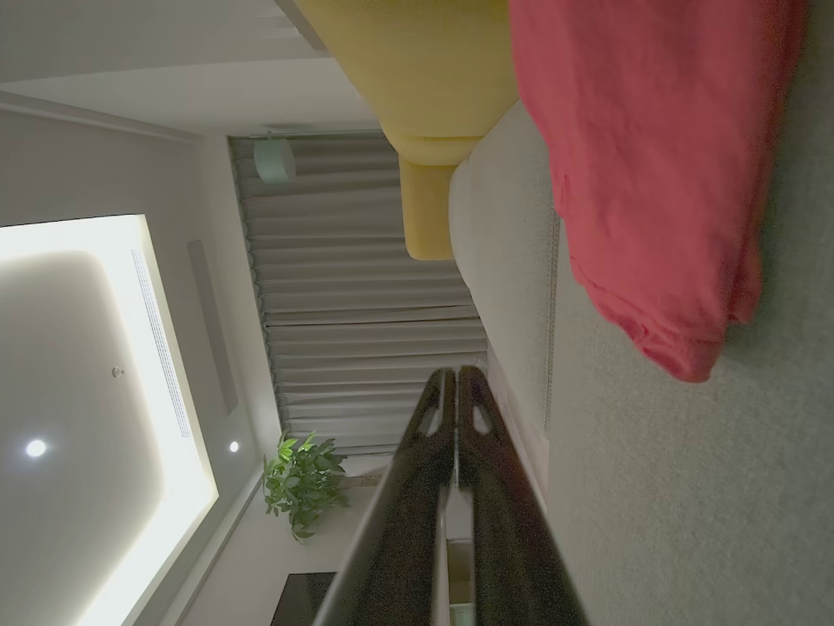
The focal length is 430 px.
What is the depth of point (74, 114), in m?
2.056
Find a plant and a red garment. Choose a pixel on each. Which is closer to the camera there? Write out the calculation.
Plant: pixel (302, 472), depth ≈ 343.3 cm
Red garment: pixel (654, 76), depth ≈ 15.0 cm
Depths: 15.0 < 343.3
Closer to the camera: red garment
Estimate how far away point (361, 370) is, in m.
4.053
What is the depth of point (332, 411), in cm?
417.5
